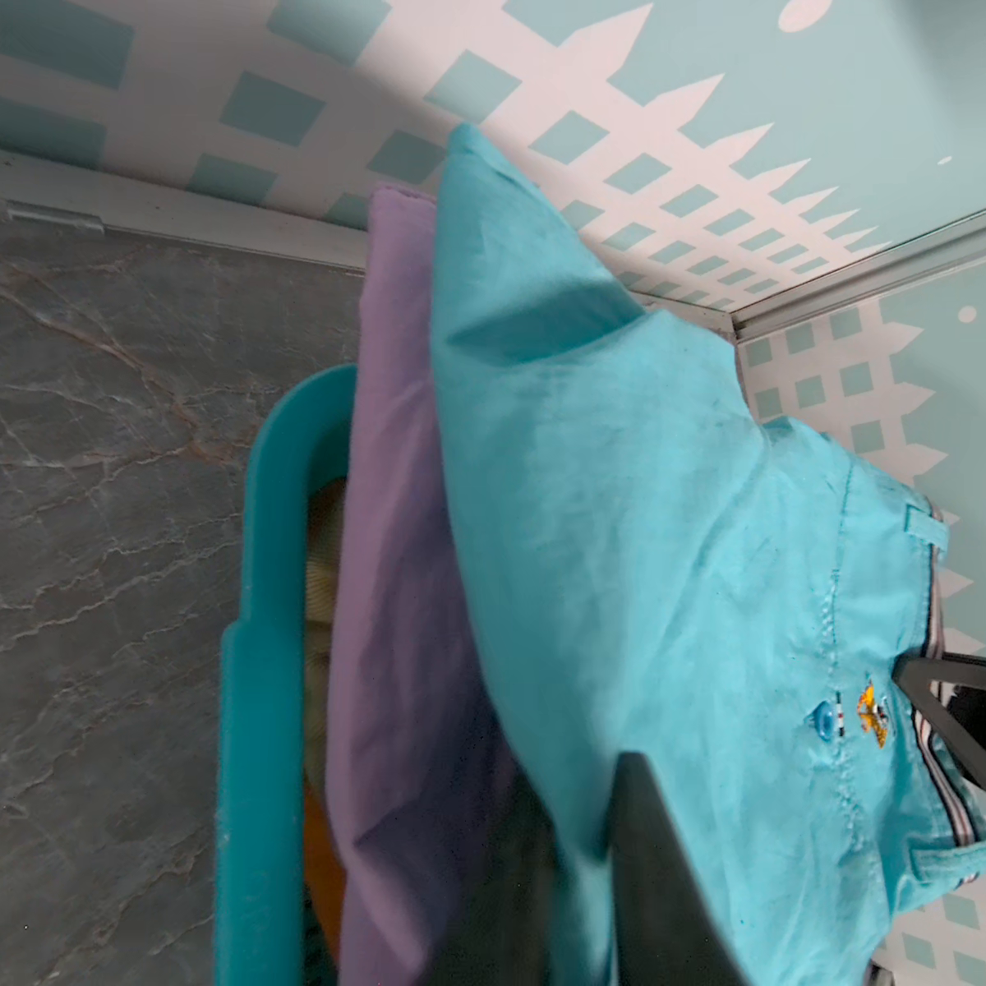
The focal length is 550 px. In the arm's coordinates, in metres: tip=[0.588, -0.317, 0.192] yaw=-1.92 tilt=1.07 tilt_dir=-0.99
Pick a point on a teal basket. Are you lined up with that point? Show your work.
Teal basket: at (299, 449)
Spot straight below the gripper: (232, 727)
Error right in the image ≈ -0.031 m, ignoring height (the point only appears right of the landing spot because of the viewpoint)
Error up in the image ≈ 0.067 m
Image right, in the arm's axes = (cos(yaw), sin(yaw)) = (cos(-1.92), sin(-1.92)) = (-0.342, -0.940)
Image up, in the arm's axes = (-sin(yaw), cos(yaw)) = (0.940, -0.342)
Move = error right × image right + error up × image up = -0.031 × (-0.342, -0.940) + 0.067 × (0.940, -0.342) = (0.074, 0.006) m
New position = tip + move = (0.588, -0.317) + (0.074, 0.006) = (0.662, -0.311) m
Length of the move = √(0.074² + 0.006²) = 0.074 m
Lined up (within 0.02 m)? 0.074 ≥ 0.02, so no
